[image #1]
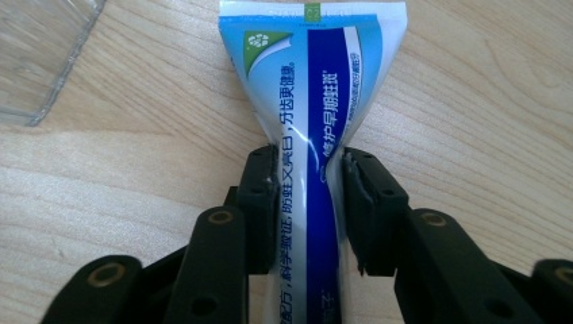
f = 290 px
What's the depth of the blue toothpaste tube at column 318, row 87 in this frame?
7.7 cm
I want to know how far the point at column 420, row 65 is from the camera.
12.1 cm
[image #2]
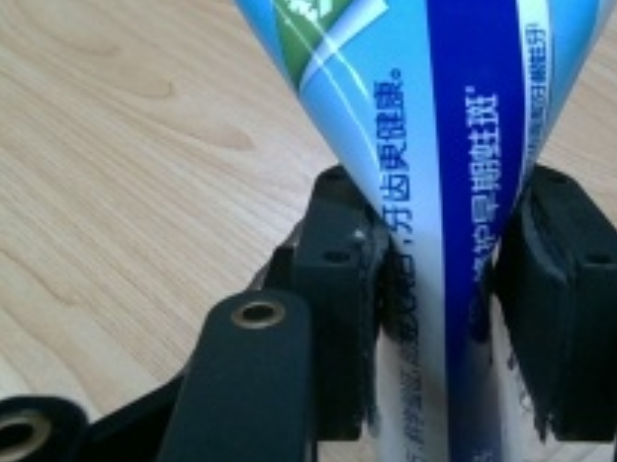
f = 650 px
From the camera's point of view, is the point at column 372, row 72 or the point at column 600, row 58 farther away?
the point at column 600, row 58
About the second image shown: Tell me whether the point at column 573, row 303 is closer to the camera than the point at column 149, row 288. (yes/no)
yes
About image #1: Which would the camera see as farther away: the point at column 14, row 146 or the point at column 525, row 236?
the point at column 525, row 236
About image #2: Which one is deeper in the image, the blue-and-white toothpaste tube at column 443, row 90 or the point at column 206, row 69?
the point at column 206, row 69
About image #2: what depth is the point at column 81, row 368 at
24.0 cm
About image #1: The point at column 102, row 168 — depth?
10.4 cm
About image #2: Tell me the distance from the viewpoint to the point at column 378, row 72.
7.6 cm
